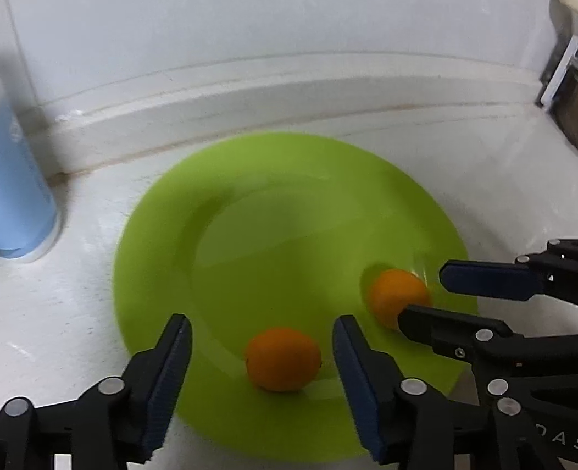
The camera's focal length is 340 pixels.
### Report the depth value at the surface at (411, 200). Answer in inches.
Roughly 9.2 in.

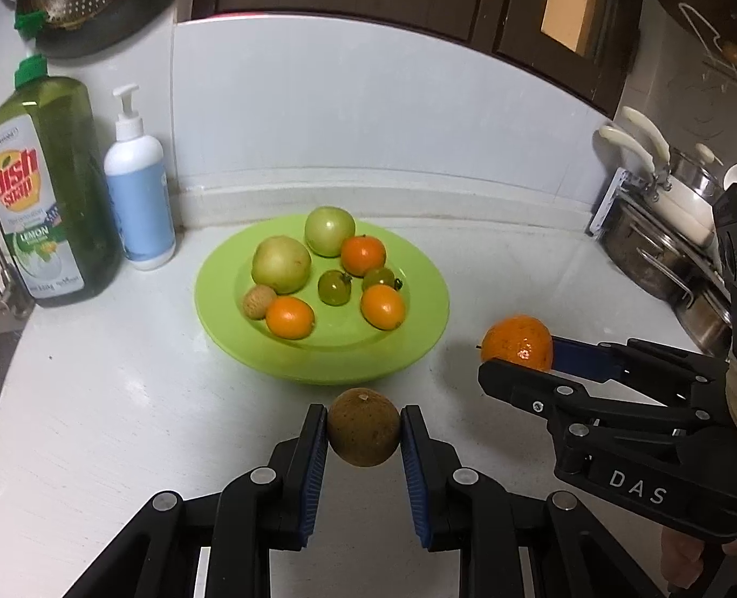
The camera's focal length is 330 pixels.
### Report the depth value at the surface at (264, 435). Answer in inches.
Roughly 7.4 in.

